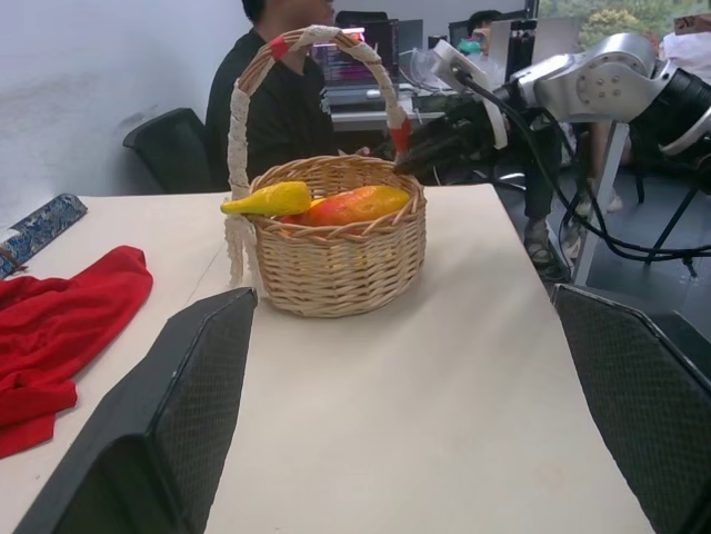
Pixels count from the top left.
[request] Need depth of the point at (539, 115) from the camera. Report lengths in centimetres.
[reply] 40.4
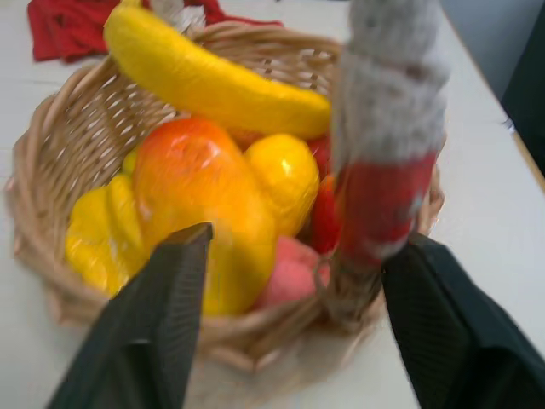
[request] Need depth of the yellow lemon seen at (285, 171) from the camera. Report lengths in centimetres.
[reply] 18.6
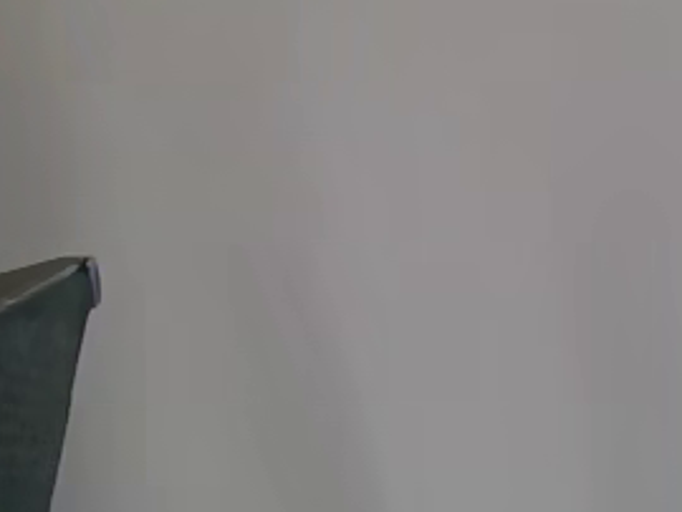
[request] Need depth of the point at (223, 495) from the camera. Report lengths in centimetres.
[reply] 19.9
